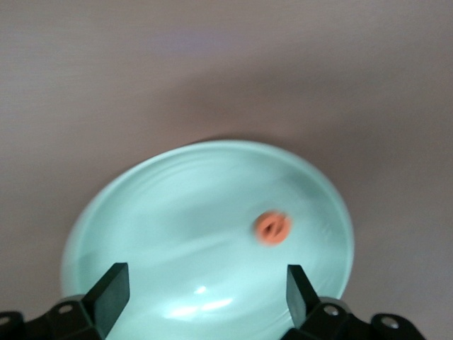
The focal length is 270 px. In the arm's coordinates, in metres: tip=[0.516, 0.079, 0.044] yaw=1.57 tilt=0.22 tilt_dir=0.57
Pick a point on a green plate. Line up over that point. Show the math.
Green plate: pixel (177, 216)
Going straight down, the gripper lands at: (206, 234)
Gap right in the picture: about -0.021 m
Gap up in the picture: about 0.016 m
Picture right, in the arm's axes = (cos(yaw), sin(yaw)) = (cos(1.57), sin(1.57)) = (0.001, 1.000)
Picture up, in the arm's axes = (-sin(yaw), cos(yaw)) = (-1.000, 0.001)
Move = gap right * picture right + gap up * picture up = -0.021 * (0.001, 1.000) + 0.016 * (-1.000, 0.001) = (-0.016, -0.021) m
New position = tip + move = (0.516, 0.079) + (-0.016, -0.021) = (0.500, 0.058) m
Length of the move = sqrt((-0.016)^2 + (-0.021)^2) = 0.026 m
Lined up to begin with (within 0.02 m)? 0.026 >= 0.02, so no
